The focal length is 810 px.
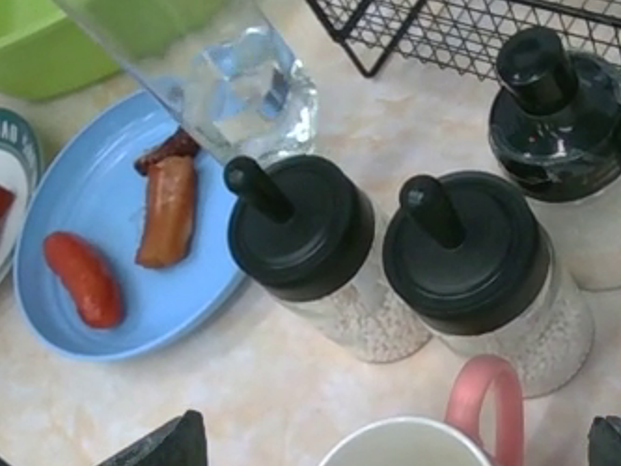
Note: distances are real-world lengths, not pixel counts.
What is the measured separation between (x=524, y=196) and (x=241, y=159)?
11.5cm

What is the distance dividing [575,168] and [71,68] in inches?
17.08

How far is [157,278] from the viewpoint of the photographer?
1.729 feet

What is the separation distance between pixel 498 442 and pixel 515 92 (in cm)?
14.7

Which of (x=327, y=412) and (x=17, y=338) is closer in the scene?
(x=327, y=412)

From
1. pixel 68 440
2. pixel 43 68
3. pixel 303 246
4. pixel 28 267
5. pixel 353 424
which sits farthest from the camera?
pixel 43 68

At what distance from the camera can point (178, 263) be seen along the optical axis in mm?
524

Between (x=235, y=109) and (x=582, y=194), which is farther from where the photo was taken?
(x=235, y=109)

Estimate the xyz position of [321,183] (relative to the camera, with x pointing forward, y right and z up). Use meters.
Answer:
(0.352, 0.006, 0.021)

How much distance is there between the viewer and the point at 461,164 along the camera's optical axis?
457mm

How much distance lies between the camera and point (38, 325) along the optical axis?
1.733ft

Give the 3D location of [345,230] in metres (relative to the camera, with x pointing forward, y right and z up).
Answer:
(0.339, 0.016, 0.001)

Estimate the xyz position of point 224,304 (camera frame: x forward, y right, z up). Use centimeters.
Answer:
(49.5, -5.0, -4.4)

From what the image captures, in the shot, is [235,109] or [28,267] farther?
[28,267]

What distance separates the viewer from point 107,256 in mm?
556

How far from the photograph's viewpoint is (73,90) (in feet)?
2.170

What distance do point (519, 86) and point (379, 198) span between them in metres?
0.191

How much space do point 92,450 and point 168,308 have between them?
0.317ft

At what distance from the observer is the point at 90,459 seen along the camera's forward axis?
0.494 m

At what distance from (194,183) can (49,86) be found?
183 mm

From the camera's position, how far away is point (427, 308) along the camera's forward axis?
30.2 centimetres

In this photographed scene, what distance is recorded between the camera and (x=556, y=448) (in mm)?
357

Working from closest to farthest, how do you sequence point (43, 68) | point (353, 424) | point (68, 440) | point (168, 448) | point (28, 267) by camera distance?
point (168, 448) → point (353, 424) → point (68, 440) → point (28, 267) → point (43, 68)
